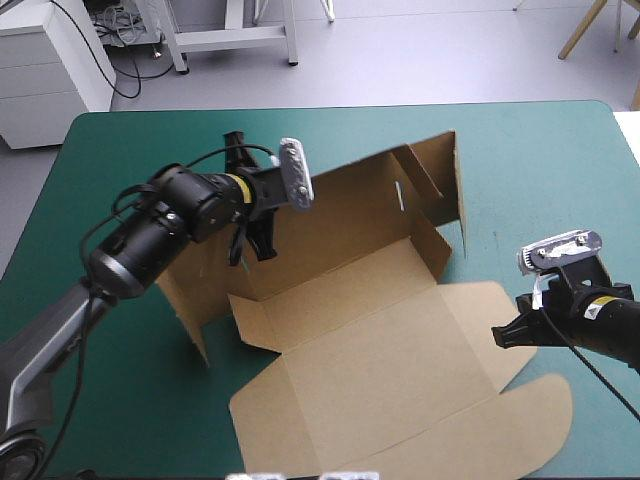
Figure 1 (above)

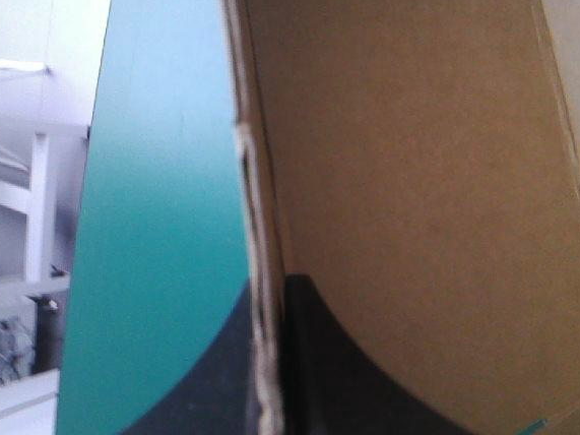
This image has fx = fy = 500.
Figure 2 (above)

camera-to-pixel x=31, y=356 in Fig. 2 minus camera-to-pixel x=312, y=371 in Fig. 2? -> Close to 1.647 m.
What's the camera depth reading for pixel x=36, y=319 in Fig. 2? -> 1.723 m.
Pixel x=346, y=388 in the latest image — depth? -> Its depth is about 0.074 m.
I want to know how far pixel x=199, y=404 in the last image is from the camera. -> Approximately 0.070 m.
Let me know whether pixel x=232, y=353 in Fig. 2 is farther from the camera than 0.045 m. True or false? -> True
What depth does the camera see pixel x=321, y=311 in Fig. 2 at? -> 0.099 m, roughly.
